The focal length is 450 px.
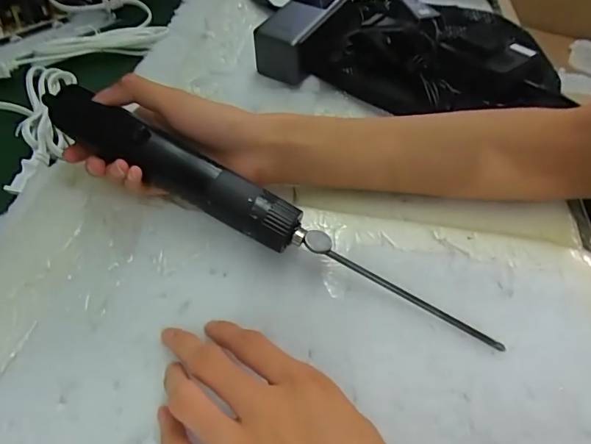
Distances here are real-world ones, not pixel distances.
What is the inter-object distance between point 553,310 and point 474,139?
13.7cm

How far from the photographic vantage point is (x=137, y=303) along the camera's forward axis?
11.45 inches

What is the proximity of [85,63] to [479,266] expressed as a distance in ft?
1.551

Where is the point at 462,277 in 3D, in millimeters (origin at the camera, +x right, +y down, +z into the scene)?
(118, 39, 313)

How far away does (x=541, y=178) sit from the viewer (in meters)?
0.348

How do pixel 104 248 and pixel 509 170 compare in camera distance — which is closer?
pixel 104 248

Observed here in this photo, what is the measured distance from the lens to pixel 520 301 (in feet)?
1.008

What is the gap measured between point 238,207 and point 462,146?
7.17 inches

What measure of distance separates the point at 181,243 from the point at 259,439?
0.527ft

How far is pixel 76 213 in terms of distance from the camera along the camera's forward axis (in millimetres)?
324

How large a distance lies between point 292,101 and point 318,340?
0.271 meters

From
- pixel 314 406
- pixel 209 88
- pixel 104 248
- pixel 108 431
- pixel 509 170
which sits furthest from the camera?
pixel 209 88

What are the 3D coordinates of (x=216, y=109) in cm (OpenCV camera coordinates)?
(-5.7, -8.1, 32.3)

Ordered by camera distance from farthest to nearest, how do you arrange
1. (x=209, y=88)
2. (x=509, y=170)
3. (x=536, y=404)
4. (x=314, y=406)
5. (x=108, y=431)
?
(x=209, y=88) > (x=509, y=170) > (x=536, y=404) > (x=108, y=431) > (x=314, y=406)

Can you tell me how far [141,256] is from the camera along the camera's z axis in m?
0.312

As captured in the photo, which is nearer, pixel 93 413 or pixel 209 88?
pixel 93 413

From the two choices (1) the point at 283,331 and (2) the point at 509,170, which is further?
(2) the point at 509,170

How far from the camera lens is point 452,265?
0.317 metres

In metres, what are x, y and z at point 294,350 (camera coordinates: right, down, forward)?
(-0.001, 0.080, 0.277)

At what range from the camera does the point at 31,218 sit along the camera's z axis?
1.057 ft

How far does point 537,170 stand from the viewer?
1.133ft

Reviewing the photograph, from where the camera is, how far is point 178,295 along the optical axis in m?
0.296

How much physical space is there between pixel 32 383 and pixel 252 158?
0.649ft
